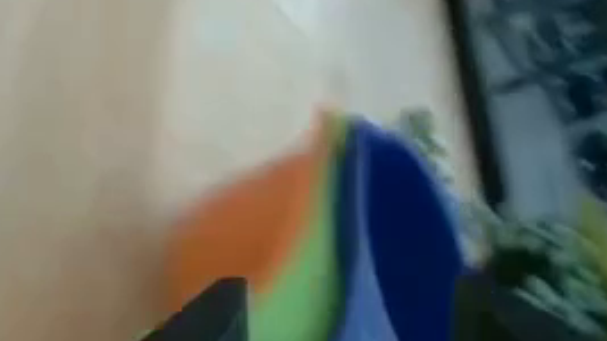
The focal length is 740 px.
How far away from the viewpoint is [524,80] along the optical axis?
3.900m

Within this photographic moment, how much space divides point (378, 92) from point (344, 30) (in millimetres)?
37

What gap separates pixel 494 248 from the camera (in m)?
0.362

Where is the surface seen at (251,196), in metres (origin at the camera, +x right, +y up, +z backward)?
(-0.013, -0.007, -0.183)

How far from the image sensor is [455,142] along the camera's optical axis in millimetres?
474

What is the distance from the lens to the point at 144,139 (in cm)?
20.1

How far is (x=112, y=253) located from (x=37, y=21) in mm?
60

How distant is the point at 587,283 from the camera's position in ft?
1.080

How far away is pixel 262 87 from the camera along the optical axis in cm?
27.2

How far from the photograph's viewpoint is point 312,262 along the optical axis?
14.0cm

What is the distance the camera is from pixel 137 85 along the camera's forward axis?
8.12 inches

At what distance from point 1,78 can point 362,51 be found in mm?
245

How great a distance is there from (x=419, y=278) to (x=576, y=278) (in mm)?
154

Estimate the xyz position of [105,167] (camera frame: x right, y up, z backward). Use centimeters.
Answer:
(-5.0, 0.1, -18.3)

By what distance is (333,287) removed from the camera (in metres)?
0.141

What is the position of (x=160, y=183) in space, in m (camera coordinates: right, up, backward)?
(-0.039, -0.003, -0.200)

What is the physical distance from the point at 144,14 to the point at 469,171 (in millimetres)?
308
